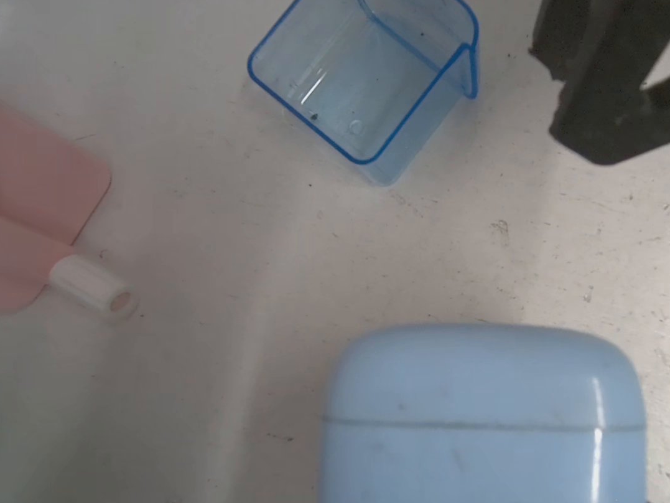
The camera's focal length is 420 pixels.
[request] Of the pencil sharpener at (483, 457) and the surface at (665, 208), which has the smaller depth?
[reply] The pencil sharpener at (483, 457).
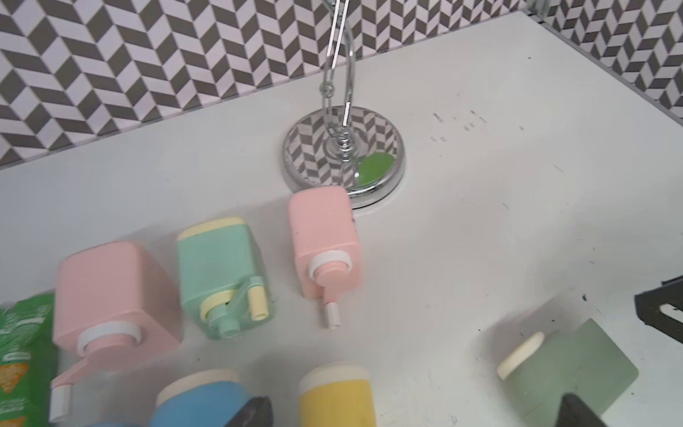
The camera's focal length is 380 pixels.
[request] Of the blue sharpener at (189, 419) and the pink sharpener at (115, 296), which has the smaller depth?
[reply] The blue sharpener.
